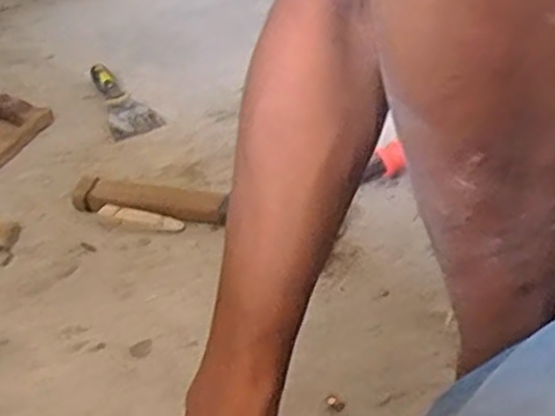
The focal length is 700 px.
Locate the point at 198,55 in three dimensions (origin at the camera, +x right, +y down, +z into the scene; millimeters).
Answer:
(-132, -254, 1150)

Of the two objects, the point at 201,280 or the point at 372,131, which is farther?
the point at 201,280

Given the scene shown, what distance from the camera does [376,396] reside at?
577mm

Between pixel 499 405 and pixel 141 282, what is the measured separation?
0.448 metres

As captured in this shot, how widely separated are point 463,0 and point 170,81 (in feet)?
2.789

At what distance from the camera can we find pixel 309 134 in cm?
36.6

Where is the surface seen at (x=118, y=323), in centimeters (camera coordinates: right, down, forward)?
(-14.9, 10.8, 64.7)

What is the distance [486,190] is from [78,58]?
969 mm

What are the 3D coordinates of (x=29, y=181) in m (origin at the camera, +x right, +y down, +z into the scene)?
(-0.307, -0.032, 0.837)

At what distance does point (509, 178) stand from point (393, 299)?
363 mm

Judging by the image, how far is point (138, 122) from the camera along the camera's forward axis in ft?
3.056

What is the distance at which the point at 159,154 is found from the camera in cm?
87.4

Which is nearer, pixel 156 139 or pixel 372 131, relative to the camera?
pixel 372 131

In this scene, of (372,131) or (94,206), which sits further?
(94,206)

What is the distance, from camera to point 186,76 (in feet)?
3.497

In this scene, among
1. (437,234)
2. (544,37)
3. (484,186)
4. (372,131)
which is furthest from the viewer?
(372,131)

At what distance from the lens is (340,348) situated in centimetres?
61.0

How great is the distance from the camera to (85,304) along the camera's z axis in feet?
2.186

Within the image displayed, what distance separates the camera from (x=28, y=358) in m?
0.612

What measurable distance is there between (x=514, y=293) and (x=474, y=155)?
0.393 feet

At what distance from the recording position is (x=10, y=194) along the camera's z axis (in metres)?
0.817

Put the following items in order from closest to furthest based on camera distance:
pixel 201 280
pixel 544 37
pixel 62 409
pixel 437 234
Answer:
pixel 544 37, pixel 437 234, pixel 62 409, pixel 201 280

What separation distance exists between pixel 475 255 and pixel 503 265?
1.5 cm
